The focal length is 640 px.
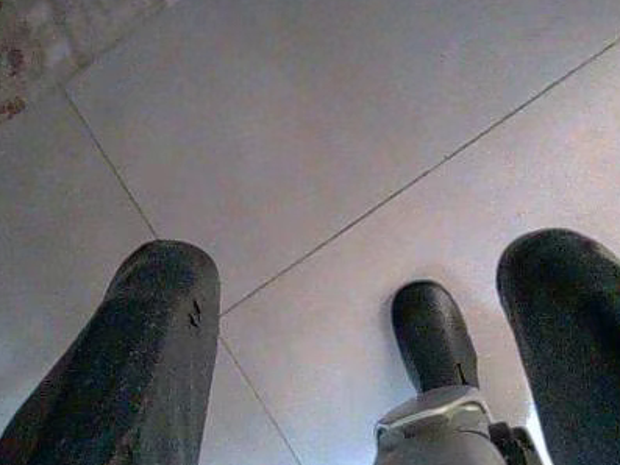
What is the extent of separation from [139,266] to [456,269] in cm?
56.3

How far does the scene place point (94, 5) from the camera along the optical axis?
28.28 inches

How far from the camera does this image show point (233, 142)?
679 millimetres

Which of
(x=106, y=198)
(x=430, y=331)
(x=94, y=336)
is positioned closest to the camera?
(x=94, y=336)

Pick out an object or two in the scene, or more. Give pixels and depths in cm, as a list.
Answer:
- tiled floor [331,99]: 65.6 cm

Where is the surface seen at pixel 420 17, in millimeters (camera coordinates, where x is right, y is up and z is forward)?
(111, 216, 636)

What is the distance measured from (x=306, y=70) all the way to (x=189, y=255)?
59.0cm

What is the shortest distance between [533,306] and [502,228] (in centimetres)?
54.9

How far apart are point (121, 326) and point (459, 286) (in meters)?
0.581

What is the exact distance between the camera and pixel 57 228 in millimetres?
734

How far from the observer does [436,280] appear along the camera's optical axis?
633 millimetres

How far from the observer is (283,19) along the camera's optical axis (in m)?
0.667

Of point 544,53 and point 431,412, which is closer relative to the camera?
point 431,412

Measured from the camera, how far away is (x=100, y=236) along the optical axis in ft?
2.359

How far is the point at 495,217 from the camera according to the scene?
62.2cm

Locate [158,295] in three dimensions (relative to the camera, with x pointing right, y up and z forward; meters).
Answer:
(-0.019, -0.008, 0.081)

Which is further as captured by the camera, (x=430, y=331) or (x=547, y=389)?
(x=430, y=331)

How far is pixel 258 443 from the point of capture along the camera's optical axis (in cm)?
67.4
